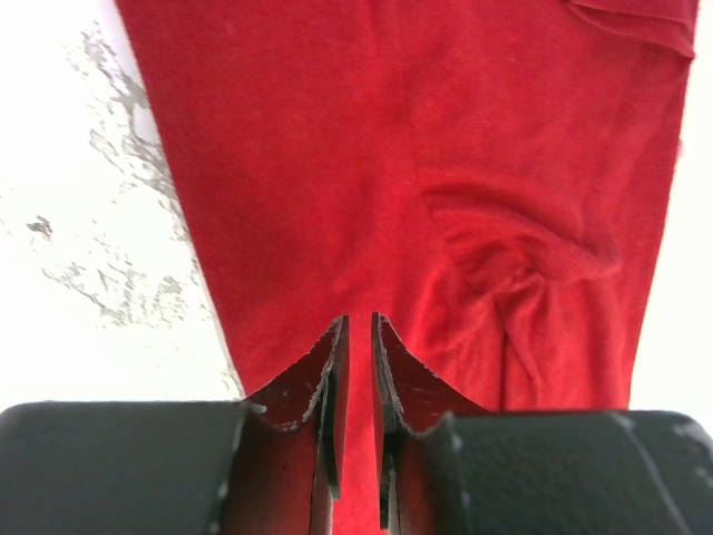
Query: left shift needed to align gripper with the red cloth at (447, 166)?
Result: no
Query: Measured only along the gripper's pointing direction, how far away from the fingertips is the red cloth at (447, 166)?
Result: Roughly 5.7 centimetres ahead of the tips.
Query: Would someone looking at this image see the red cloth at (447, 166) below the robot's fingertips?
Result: No.
